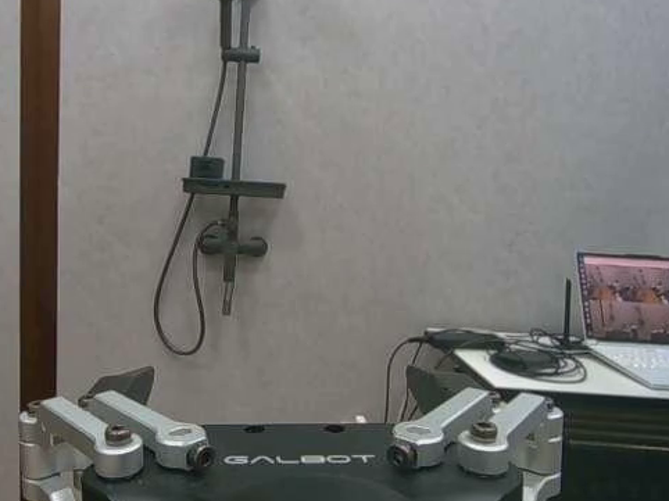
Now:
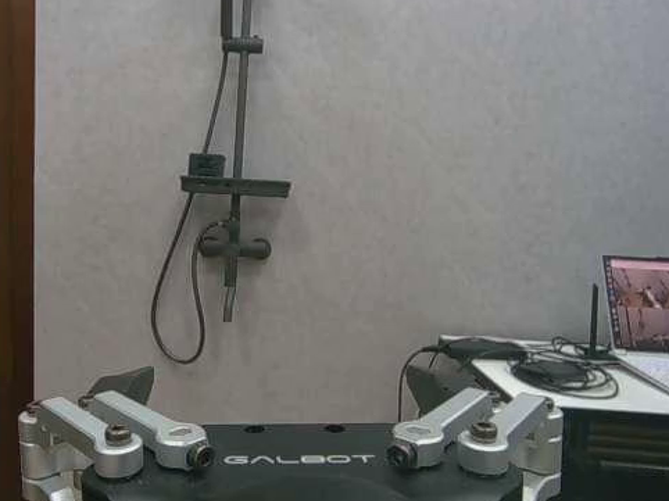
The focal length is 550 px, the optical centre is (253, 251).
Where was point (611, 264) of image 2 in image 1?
[584, 260]
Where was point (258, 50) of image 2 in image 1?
[255, 60]
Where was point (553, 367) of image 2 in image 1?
[528, 355]
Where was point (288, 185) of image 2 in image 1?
[283, 186]
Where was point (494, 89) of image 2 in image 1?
[477, 97]
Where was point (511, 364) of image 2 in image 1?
[490, 353]
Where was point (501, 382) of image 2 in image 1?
[481, 370]
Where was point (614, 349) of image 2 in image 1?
[586, 339]
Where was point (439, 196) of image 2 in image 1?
[425, 197]
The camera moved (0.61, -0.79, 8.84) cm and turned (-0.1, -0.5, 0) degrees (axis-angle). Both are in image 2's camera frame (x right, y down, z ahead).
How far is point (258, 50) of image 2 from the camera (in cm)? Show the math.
Match in image 1: (255, 60)
Lens distortion: small
With the camera's turn undone = (255, 60) rotated by (0.1, 0.5, 0) degrees = (260, 59)
Shift in y = 59 - 50 = 9 px, too small to triangulate
Estimated depth ~ 137.9 cm
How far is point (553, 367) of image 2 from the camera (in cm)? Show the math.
Match in image 1: (528, 355)
Lens distortion: small
With the camera's turn undone = (528, 355) rotated by (0.1, 0.5, 0) degrees = (534, 354)
Shift in x = 534 - 553 = -19 px
Pixels from centre = 534 - 253 = 281 px
Depth = (focal length * move right - pixels from centre * move ahead) / shift = (550 * 0.61 - 281 * 8.84) / (-19) = (335.5 - 2484.04) / (-19) = -2148.54 / (-19) = 113.1 cm
